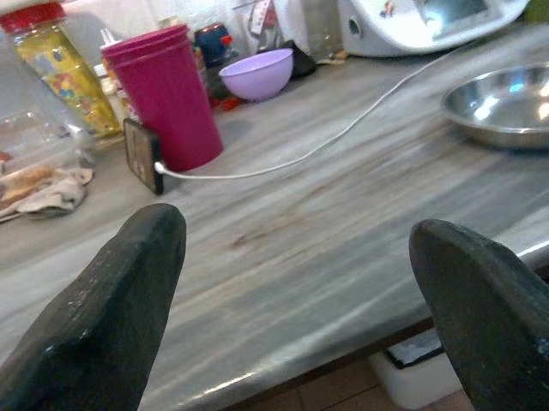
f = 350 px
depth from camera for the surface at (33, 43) 23.3 inches.
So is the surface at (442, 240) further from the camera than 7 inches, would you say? No
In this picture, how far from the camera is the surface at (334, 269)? It's about 9.2 inches away.
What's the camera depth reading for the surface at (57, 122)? 25.9 inches from the camera.
